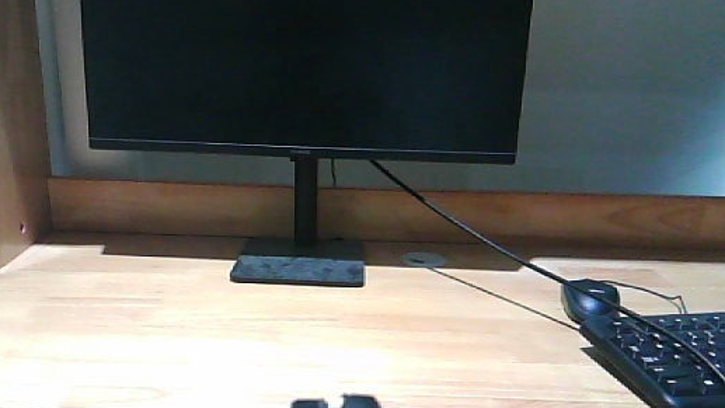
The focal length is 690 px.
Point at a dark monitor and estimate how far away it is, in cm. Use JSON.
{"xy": [305, 51], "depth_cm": 83.2}
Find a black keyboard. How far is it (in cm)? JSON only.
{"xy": [697, 366], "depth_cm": 62.3}
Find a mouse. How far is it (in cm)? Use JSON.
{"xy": [588, 299], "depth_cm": 77.8}
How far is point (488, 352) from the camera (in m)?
0.703
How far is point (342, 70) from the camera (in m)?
0.838
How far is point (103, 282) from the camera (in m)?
0.856
